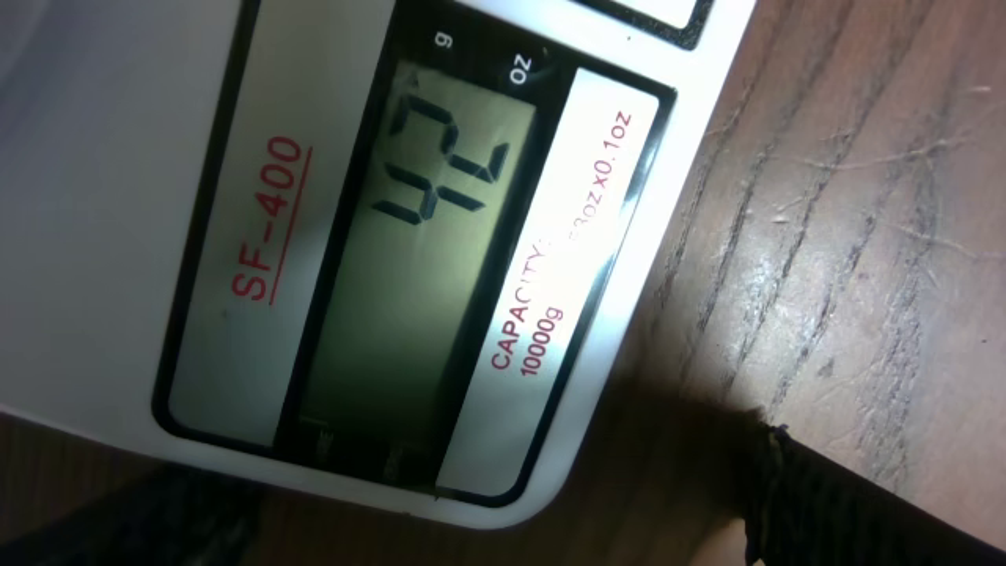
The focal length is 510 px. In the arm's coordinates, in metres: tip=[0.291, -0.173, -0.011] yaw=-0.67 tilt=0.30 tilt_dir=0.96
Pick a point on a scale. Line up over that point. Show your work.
Scale: at (340, 191)
Going straight down, the gripper lands at: (500, 464)
Offset right in the image ≈ -0.021 m
Offset up in the image ≈ 0.049 m
Image right, in the arm's axes = (cos(yaw), sin(yaw)) = (cos(-0.67), sin(-0.67)) = (0.784, -0.621)
Image up, in the arm's axes = (-sin(yaw), cos(yaw)) = (0.621, 0.784)
Move = offset right * image right + offset up * image up = -0.021 * (0.784, -0.621) + 0.049 * (0.621, 0.784) = (0.014, 0.051) m
Target = tip + move = (0.291, -0.173) + (0.014, 0.051) = (0.305, -0.122) m
Distance to move = sqrt(0.014^2 + 0.051^2) = 0.053 m
Lined up before moving (within 0.02 m)? 0.053 >= 0.02, so no
